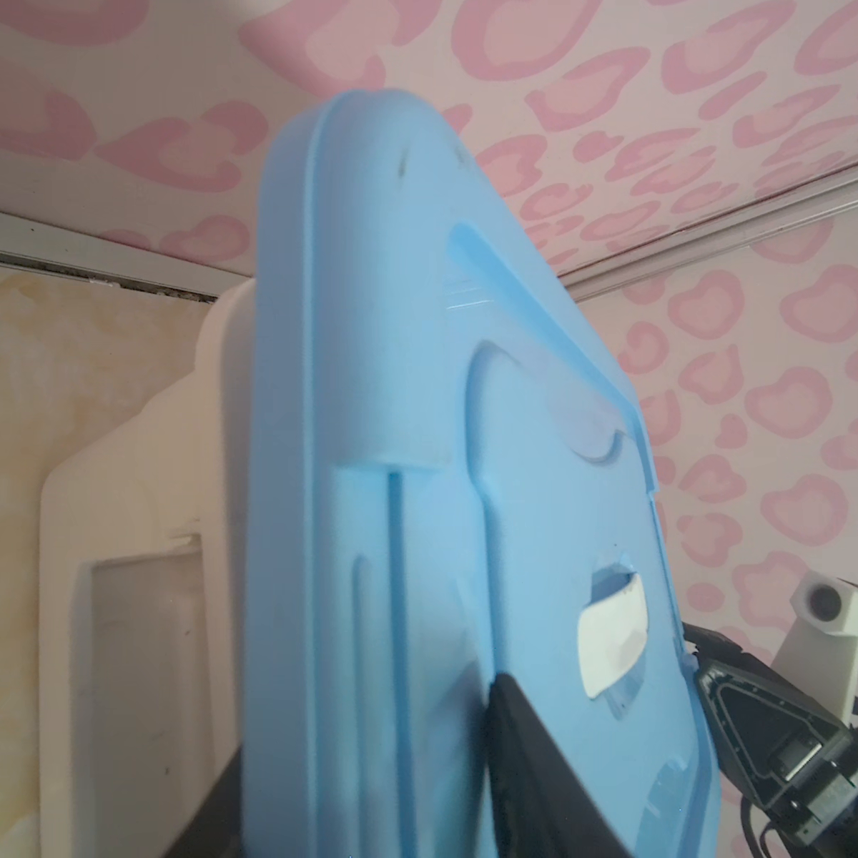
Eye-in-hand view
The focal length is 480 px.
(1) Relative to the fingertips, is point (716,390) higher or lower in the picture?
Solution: higher
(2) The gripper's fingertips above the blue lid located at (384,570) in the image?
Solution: no
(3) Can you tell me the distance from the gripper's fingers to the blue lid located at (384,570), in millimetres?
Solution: 39
